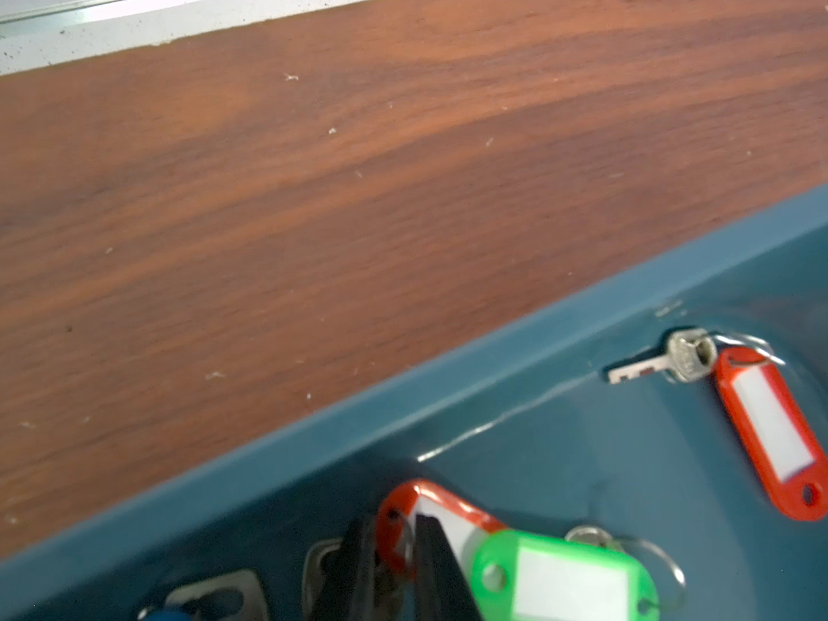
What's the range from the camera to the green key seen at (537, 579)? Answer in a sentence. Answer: Along the camera's viewing axis, the green key seen at (537, 579) is 9.2cm out.
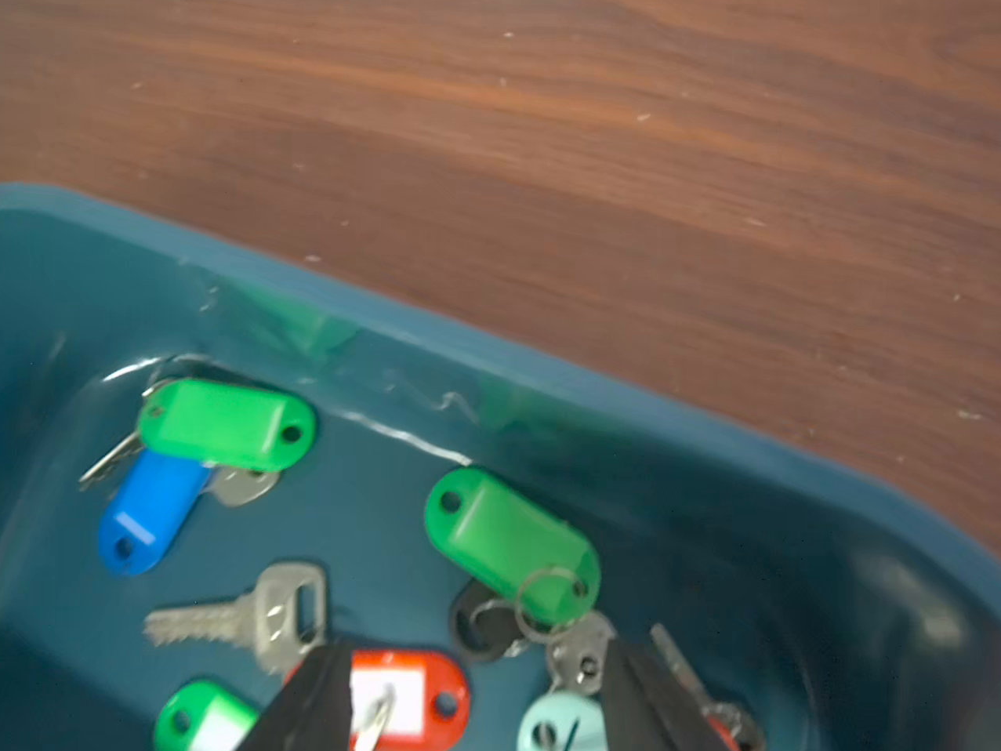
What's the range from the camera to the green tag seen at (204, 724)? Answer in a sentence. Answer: Along the camera's viewing axis, the green tag seen at (204, 724) is 14.1cm out.
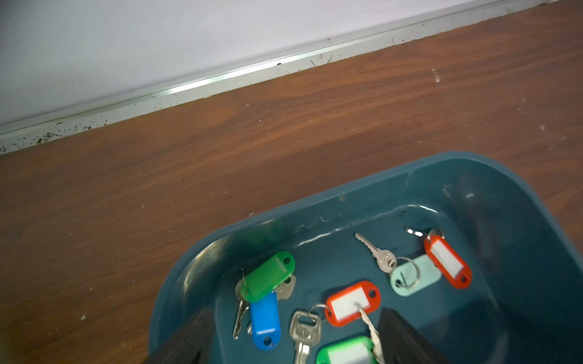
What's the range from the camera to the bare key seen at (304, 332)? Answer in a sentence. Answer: Along the camera's viewing axis, the bare key seen at (304, 332) is 16.0cm out.
